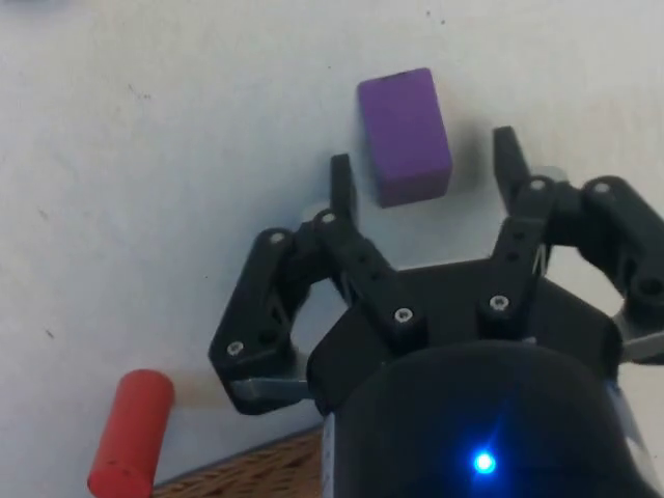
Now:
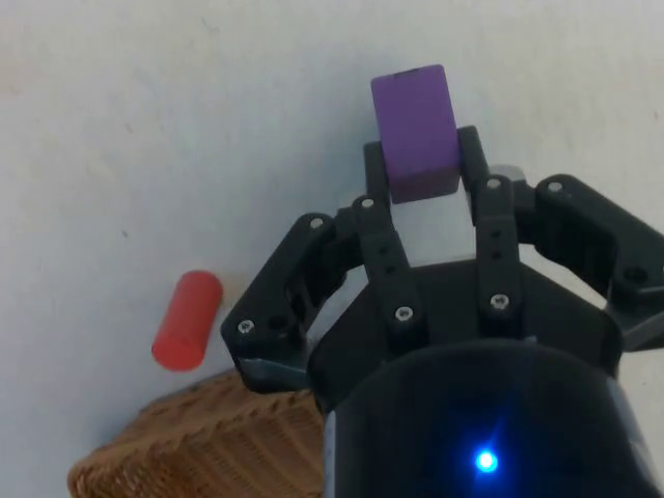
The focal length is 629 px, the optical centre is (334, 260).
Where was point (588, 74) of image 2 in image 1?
[600, 133]
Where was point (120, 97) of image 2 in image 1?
[30, 179]
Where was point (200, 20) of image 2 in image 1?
[126, 85]
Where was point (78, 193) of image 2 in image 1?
out of view
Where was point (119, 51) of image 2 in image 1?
[25, 125]
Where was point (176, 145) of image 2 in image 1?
[106, 232]
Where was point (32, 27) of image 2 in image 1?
out of view
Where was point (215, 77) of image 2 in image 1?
[149, 152]
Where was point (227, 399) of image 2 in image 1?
out of view
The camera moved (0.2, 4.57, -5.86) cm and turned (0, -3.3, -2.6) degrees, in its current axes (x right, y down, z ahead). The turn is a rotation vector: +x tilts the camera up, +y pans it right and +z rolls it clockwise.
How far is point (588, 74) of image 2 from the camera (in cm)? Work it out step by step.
Same point in image 1: (600, 133)
Lens distortion: small
Without the rotation = (600, 133) rotated by (0, 3.3, 2.6) degrees = (650, 143)
Shift in y = 143 − 74 = 69 px
Pixels from centre = 143 − 260 = -117 px
Depth = (focal length × move down − pixels from centre × move ahead) / shift = (629 × 4.57 − (-117) × (-5.86)) / 69 = (2874.53 − 685.62) / 69 = 2188.91 / 69 = 31.7 cm
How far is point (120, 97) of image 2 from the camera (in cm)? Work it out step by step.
Same point in image 1: (30, 179)
Lens distortion: small
Without the rotation = (30, 179) rotated by (0, 3.3, 2.6) degrees = (77, 168)
Shift in y = 168 − 97 = 71 px
Pixels from centre = 168 − 260 = -92 px
Depth = (focal length × move down − pixels from centre × move ahead) / shift = (629 × 4.57 − (-92) × (-5.86)) / 71 = (2874.53 − 539.12) / 71 = 2335.41 / 71 = 32.9 cm
